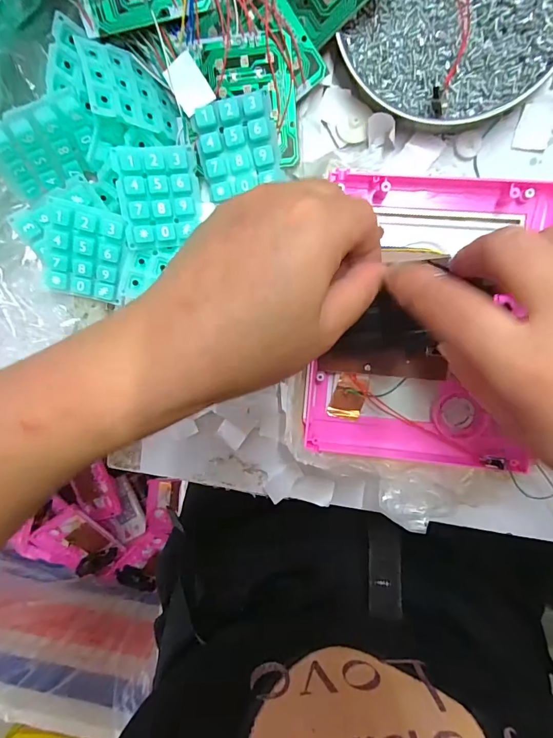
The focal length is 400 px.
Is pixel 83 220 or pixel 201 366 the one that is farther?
pixel 83 220

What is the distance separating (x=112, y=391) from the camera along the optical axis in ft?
0.471

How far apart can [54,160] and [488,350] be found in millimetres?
254

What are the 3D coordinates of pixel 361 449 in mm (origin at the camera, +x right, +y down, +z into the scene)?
(53, 50, 249)

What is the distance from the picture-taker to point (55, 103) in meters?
0.222

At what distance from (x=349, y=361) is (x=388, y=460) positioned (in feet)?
0.212

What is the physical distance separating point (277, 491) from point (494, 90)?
29.2 cm

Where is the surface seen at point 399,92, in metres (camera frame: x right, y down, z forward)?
(0.075, -0.169, 0.245)

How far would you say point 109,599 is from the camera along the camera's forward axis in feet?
2.976

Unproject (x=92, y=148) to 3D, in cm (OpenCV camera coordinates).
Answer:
(-11.0, -13.2, 24.1)

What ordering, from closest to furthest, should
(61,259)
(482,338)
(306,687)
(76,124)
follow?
(482,338), (306,687), (76,124), (61,259)

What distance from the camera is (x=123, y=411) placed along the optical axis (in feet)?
0.472

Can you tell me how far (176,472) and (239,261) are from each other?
20.4 centimetres

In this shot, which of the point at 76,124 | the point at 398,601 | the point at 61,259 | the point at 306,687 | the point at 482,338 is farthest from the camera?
the point at 398,601

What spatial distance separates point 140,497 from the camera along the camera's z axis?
934 millimetres

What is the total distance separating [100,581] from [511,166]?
1.050 meters

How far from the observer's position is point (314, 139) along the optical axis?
257mm

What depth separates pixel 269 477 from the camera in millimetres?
295

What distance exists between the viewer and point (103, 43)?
0.765ft

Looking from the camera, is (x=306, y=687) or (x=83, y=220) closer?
(x=306, y=687)

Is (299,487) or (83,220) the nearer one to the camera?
(83,220)

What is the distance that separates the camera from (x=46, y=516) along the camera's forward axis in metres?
0.909

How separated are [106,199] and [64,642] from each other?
2.937 feet
